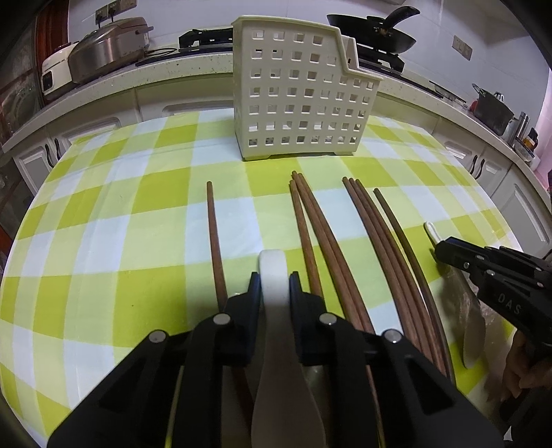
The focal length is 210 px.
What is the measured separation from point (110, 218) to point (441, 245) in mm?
301

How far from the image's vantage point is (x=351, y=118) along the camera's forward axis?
7.85 inches

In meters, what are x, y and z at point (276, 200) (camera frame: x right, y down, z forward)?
(0.001, -0.023, 0.183)

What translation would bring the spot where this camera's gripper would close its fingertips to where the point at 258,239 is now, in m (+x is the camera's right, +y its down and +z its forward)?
(-0.012, -0.026, 0.025)

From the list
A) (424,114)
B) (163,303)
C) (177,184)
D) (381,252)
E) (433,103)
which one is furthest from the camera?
(424,114)

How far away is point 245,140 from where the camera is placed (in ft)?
0.637

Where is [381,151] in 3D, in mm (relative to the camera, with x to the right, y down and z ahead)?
(154, -110, 267)

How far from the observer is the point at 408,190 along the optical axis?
0.708 ft

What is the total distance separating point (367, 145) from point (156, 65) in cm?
40.5

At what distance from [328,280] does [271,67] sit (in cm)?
17.4

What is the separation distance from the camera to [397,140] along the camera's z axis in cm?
30.6

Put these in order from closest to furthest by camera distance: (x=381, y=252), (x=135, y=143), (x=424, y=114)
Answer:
(x=381, y=252)
(x=135, y=143)
(x=424, y=114)

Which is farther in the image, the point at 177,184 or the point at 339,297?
the point at 177,184

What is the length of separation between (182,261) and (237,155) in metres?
0.135

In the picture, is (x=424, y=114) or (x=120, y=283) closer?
(x=120, y=283)

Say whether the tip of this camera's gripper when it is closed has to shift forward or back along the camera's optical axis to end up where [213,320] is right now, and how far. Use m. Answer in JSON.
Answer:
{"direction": "back", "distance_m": 0.053}

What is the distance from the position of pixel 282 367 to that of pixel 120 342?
0.104 meters

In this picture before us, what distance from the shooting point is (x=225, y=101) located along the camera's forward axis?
375 millimetres

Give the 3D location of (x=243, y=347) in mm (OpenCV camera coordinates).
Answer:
(-12, 44, 69)

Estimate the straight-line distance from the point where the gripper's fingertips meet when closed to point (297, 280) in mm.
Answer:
22

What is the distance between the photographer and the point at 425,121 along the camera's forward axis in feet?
1.275

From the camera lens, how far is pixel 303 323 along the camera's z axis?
80mm

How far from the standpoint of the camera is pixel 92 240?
0.138 meters

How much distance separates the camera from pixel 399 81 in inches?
12.06

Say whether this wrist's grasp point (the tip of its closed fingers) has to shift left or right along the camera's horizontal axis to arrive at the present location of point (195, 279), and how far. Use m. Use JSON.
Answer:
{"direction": "left", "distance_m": 0.053}

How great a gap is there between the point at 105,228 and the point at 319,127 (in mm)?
234

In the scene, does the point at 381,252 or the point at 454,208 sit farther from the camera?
the point at 454,208
